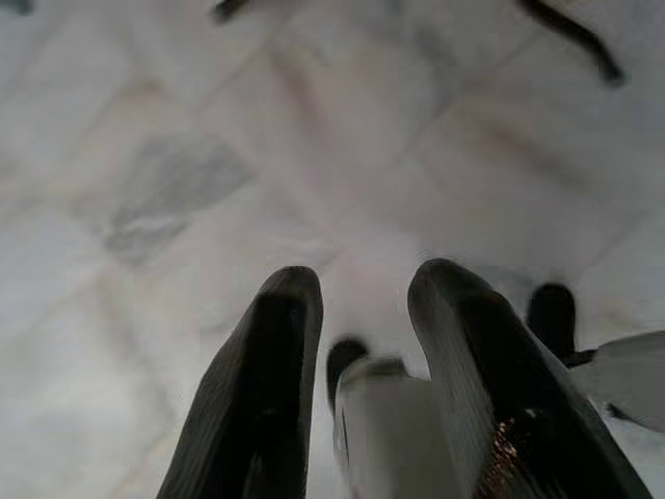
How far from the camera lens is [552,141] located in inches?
31.63

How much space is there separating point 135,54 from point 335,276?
1.908ft

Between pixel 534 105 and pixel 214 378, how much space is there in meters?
0.887

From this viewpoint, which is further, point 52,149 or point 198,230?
point 52,149

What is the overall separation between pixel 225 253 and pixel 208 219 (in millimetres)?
59

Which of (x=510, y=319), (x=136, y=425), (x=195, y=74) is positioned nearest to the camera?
(x=510, y=319)

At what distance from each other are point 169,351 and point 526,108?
2.498 ft

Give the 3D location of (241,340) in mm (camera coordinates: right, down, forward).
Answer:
(-15, 14, 66)

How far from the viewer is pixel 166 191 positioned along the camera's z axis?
0.671 m

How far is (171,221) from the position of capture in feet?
2.166

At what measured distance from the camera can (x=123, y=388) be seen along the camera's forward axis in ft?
2.138

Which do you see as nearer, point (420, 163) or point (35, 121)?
point (420, 163)

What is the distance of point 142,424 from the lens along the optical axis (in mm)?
648

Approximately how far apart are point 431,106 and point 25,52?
796 millimetres

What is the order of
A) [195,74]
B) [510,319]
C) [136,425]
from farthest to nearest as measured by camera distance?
1. [195,74]
2. [136,425]
3. [510,319]

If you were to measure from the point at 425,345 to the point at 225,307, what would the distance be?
591mm

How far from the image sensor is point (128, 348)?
65.3 centimetres

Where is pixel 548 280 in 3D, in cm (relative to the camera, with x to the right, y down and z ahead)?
(33.6, 4.9, 67.1)

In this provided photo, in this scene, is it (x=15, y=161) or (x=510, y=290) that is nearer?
(x=510, y=290)

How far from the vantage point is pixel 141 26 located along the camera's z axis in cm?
81.2

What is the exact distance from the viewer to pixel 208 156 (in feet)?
2.212

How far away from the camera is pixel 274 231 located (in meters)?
0.650

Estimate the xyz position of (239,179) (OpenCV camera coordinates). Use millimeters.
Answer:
(-151, -109, 659)
